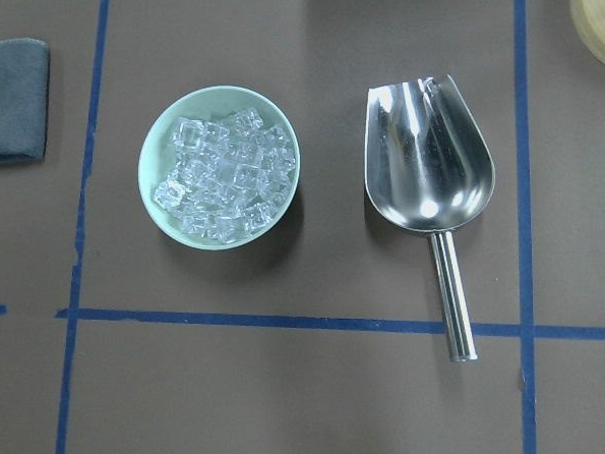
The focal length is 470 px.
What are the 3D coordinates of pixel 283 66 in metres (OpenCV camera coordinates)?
(-0.018, -0.150, 0.440)

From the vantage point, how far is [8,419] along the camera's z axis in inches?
17.18

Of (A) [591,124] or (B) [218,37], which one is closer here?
(A) [591,124]

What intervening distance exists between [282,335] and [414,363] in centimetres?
11.3

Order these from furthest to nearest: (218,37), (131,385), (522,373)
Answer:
(218,37), (131,385), (522,373)

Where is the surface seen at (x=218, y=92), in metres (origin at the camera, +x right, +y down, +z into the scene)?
(-0.070, -0.112, 0.390)

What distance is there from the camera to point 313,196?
1.375 feet

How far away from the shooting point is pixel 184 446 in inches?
16.05

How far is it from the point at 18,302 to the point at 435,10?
477 millimetres

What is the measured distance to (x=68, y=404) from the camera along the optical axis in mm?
429

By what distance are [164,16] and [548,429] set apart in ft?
1.648

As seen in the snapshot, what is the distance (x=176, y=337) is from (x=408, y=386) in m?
0.206

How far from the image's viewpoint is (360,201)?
412mm

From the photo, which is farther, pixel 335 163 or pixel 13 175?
pixel 13 175

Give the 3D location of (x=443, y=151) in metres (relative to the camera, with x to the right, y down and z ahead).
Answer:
(0.114, -0.061, 0.382)

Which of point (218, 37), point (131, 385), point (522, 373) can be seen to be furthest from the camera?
point (218, 37)

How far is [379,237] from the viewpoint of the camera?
40.6 centimetres

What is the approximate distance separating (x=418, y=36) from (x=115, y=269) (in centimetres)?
35.1

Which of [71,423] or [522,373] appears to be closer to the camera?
[522,373]

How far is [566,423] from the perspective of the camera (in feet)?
1.198

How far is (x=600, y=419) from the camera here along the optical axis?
1.188 ft

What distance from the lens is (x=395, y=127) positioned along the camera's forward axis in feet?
1.303

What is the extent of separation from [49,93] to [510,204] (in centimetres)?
45.4
